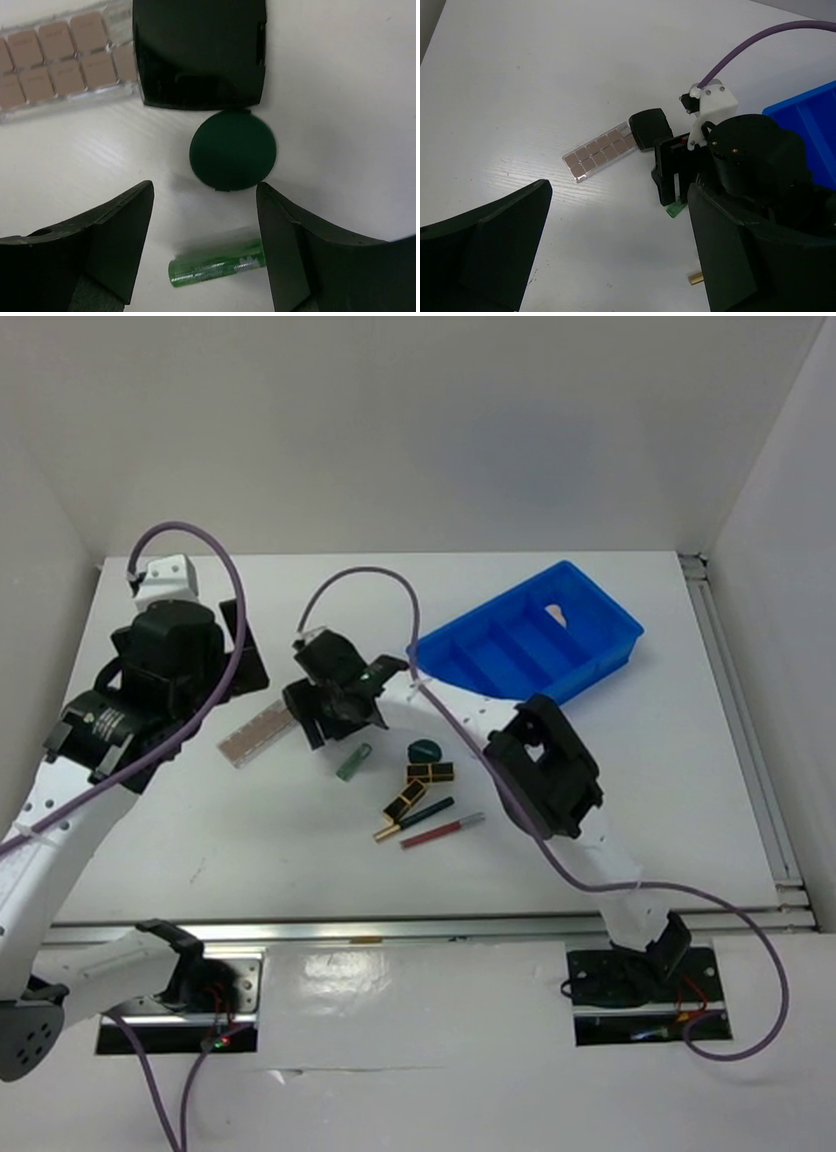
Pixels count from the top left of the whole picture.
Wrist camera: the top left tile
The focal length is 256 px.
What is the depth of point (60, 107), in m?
0.162
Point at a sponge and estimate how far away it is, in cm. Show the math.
Pixel: (233, 150)
Endpoints: (188, 153), (276, 148)
Span in the image = √((276 − 188)² + (153 − 148)²) = 88 px
True span ≈ 5.2 cm
Distance from the camera = focal length × true span ÷ span in the image = 256 × 5.2 ÷ 88 = 15.1 cm
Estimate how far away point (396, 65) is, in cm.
13.7
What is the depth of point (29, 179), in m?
0.182
